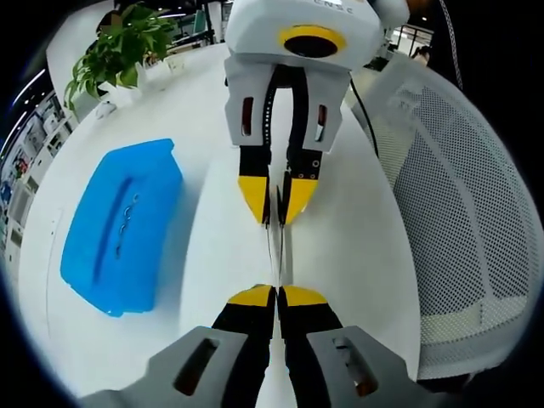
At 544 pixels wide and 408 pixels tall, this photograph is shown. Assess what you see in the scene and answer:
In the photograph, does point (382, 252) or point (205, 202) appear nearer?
point (382, 252)

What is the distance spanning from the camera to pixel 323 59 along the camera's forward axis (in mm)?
73

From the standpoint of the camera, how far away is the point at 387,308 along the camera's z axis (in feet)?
0.388

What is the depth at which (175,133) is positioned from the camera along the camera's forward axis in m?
0.240

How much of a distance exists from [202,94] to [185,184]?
0.870 feet

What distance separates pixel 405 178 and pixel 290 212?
0.199m

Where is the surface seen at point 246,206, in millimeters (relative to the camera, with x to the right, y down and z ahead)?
(-29, 2, 171)

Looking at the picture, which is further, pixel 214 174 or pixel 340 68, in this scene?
pixel 214 174

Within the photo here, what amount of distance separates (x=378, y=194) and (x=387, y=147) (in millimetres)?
127

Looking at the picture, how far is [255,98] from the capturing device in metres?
0.102

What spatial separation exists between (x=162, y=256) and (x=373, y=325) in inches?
7.89

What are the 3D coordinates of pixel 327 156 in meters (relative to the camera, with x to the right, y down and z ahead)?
(0.063, -0.060, 0.211)

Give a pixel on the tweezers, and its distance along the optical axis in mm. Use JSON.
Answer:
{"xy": [276, 246], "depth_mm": 151}

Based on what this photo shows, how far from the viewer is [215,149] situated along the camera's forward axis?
0.709 ft

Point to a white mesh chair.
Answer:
(459,213)

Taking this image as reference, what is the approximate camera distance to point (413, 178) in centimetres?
20.2

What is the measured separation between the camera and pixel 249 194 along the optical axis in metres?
0.132

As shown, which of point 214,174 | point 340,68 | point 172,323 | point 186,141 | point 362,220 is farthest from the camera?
point 186,141

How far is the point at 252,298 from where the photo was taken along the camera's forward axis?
3.57 inches
